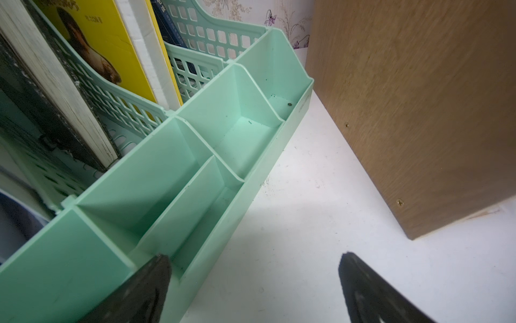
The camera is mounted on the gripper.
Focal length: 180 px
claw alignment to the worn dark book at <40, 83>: Left: 0.18 metres and up: 0.07 metres.
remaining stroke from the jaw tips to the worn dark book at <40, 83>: 0.10 metres.
